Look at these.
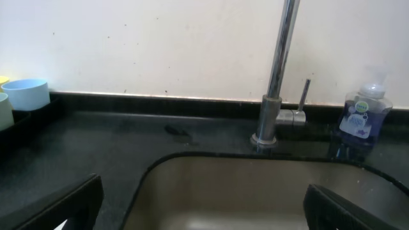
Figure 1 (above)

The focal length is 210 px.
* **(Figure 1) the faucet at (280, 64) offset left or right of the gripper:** Right by 5.1 inches
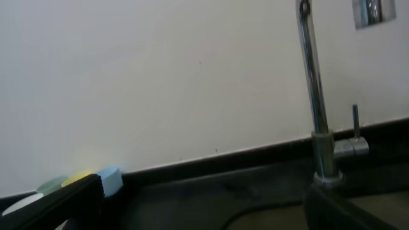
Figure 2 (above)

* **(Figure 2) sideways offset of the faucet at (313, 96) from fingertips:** Right by 7.5 inches
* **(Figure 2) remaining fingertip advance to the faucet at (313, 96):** 11.0 inches
